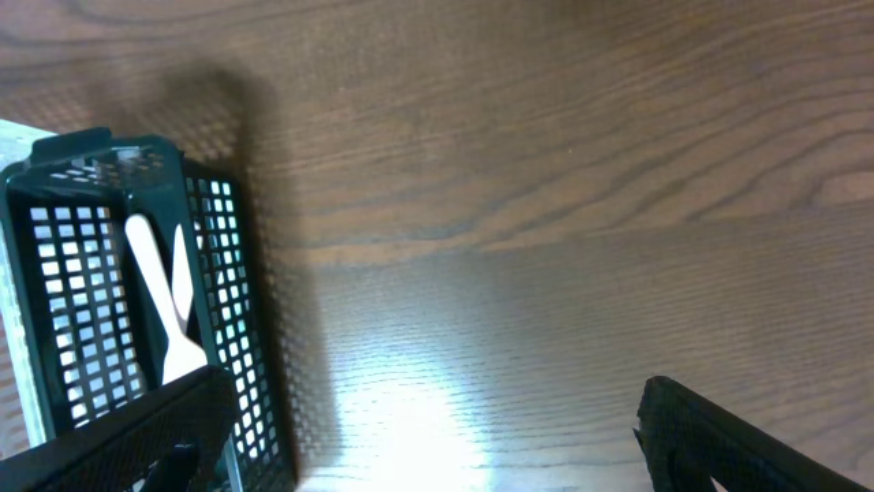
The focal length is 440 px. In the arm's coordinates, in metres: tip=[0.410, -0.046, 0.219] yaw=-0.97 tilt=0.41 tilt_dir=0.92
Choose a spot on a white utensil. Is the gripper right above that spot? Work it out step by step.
White utensil: pixel (186, 357)
Where the gripper would land: (476, 279)
Error right in the picture ≈ -0.220 m
Error up in the picture ≈ -0.064 m
Picture right, in the arm's axes = (cos(yaw), sin(yaw)) = (cos(-0.97), sin(-0.97)) = (0.565, -0.825)
Picture up, in the arm's axes = (-sin(yaw), cos(yaw)) = (0.825, 0.565)
Move = error right * picture right + error up * picture up = -0.220 * (0.565, -0.825) + (-0.064) * (0.825, 0.565) = (-0.177, 0.145) m
Target = tip + move = (0.410, -0.046) + (-0.177, 0.145) = (0.233, 0.099) m
Length of the move = sqrt((-0.177)^2 + 0.145^2) = 0.229 m
Lined up (within 0.02 m)? 0.229 >= 0.02, so no
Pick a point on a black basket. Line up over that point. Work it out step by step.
Black basket: pixel (96, 178)
Where the gripper would land: (476, 279)
Error right in the picture ≈ -0.260 m
Error up in the picture ≈ 0.069 m
Picture right, in the arm's axes = (cos(yaw), sin(yaw)) = (cos(-0.97), sin(-0.97)) = (0.565, -0.825)
Picture up, in the arm's axes = (-sin(yaw), cos(yaw)) = (0.825, 0.565)
Move = error right * picture right + error up * picture up = -0.260 * (0.565, -0.825) + 0.069 * (0.825, 0.565) = (-0.090, 0.253) m
Target = tip + move = (0.410, -0.046) + (-0.090, 0.253) = (0.320, 0.207) m
Length of the move = sqrt((-0.090)^2 + 0.253^2) = 0.269 m
Lined up before the move (within 0.02 m)? 0.269 >= 0.02, so no
